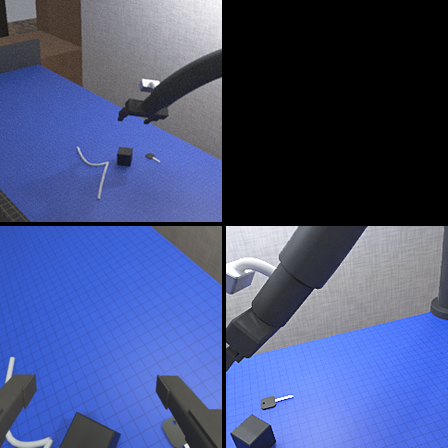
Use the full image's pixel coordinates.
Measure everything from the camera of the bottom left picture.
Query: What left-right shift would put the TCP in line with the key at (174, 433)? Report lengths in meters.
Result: right by 0.077
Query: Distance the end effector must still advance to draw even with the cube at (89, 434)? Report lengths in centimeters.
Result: 4.6
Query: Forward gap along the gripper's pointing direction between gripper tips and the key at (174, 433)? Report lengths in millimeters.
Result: 60
